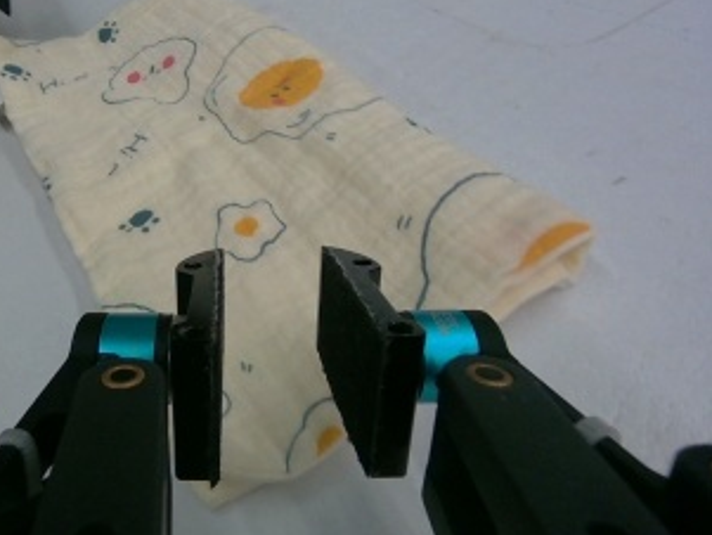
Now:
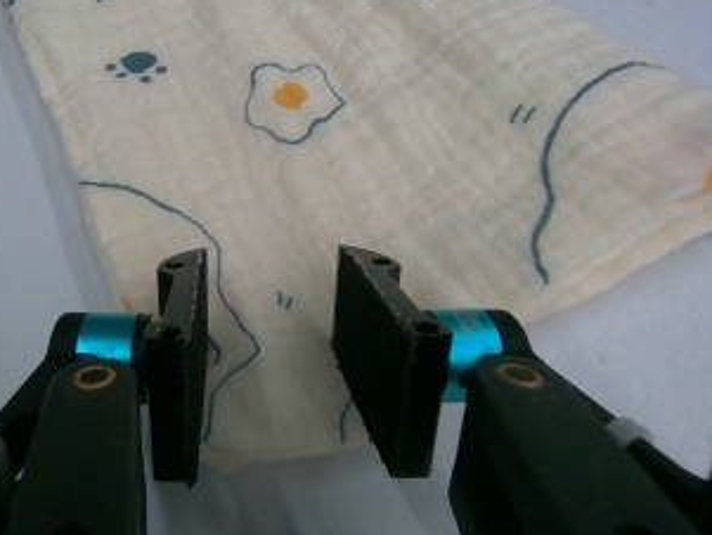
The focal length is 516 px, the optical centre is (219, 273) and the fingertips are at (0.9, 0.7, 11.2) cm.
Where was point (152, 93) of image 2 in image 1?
[150, 239]
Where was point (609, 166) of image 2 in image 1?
[460, 255]
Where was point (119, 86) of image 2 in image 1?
[128, 238]
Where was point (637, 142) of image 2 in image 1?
[479, 234]
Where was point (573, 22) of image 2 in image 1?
[437, 146]
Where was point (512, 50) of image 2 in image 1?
[393, 175]
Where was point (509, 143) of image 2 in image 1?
[398, 244]
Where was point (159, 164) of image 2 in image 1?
[156, 288]
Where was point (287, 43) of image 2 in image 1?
[242, 186]
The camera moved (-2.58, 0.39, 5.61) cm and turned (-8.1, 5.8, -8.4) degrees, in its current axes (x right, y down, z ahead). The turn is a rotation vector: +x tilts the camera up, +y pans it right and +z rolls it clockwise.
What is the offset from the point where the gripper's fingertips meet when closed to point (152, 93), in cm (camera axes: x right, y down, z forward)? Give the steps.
In image 1: (150, 239)
Lens distortion: small
Corrected for the turn = (150, 239) rotated by (8.1, -5.8, 8.4) degrees = (105, 149)
Parallax in y = 149 - 93 = 56 px
Pixels from centre = 149 - 273 = -124 px
Depth = (focal length × move down - pixels from centre × move ahead) / parallax = (516 × 0.39 - (-124) × 5.61) / 56 = (201.24 - (-695.64)) / 56 = 896.88 / 56 = 16.0 cm
Right of the camera = (x - centre x) × depth / focal length = (152 - 219) × 16.0 / 516 = -2.1 cm
Down from the camera = (y - centre y) × depth / focal length = (93 - 273) × 16.0 / 516 = -5.6 cm
Offset = (right, down, depth) - fingertips = (-2.1, -5.6, 16.0) - (0.9, 0.7, 11.2) = (-3.0, -6.3, 4.8) cm
Would closing now pinch that exact spot? no
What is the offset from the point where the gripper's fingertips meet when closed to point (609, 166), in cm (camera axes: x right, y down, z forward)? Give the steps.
In image 1: (460, 255)
Lens distortion: small
Corrected for the turn = (460, 255) rotated by (8.1, -5.8, 8.4) degrees = (406, 214)
Parallax in x = 406 - 609 = -203 px
Pixels from centre = 406 - 219 = 187 px
Depth = (focal length × move right - pixels from centre × move ahead) / parallax = (516 × (-2.58) - 187 × 5.61) / (-203) = (-1331.28 - 1049.07) / (-203) = -2380.35 / (-203) = 11.7 cm
Right of the camera = (x - centre x) × depth / focal length = (609 - 219) × 11.7 / 516 = 8.8 cm
Down from the camera = (y - centre y) × depth / focal length = (166 - 273) × 11.7 / 516 = -2.4 cm
Offset = (right, down, depth) - fingertips = (8.8, -2.4, 11.7) - (0.9, 0.7, 11.2) = (7.9, -3.1, 0.5) cm
Would closing now pinch that exact spot? no
